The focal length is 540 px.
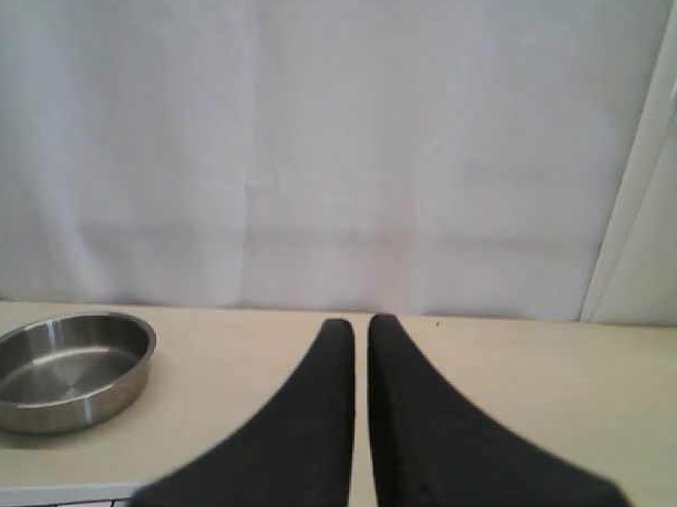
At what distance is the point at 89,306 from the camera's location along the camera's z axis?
777 millimetres

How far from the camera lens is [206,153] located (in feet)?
2.279

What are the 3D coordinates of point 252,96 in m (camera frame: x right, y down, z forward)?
(-0.106, -0.193, 0.664)

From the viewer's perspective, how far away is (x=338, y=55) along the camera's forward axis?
25.23 inches

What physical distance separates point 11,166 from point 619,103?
0.767 metres

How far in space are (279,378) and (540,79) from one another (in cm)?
46.5

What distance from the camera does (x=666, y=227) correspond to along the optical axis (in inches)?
27.70

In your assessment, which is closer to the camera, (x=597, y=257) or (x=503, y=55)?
(x=503, y=55)

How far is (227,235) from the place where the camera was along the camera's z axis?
739 millimetres

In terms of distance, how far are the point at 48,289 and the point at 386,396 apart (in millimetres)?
813

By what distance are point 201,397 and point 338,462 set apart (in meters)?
0.561

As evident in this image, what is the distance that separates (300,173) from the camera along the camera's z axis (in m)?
0.701

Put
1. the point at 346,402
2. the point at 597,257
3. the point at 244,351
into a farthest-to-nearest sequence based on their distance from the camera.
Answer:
the point at 597,257 > the point at 244,351 > the point at 346,402

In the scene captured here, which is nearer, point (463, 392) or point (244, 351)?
point (463, 392)

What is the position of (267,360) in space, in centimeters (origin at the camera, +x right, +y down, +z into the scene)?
(-8.5, 12.8, 66.0)

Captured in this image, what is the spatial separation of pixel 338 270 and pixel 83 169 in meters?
0.359

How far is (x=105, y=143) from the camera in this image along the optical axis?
2.281 ft

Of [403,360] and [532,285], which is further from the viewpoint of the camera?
[532,285]

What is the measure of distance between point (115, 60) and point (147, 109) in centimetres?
6.5

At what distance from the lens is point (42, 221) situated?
742 millimetres

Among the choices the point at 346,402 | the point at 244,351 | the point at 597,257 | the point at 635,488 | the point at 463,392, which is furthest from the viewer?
the point at 597,257

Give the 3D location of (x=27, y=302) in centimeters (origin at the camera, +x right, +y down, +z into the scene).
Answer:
(-43.7, 6.9, 77.9)

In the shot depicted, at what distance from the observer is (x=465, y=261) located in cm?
74.4
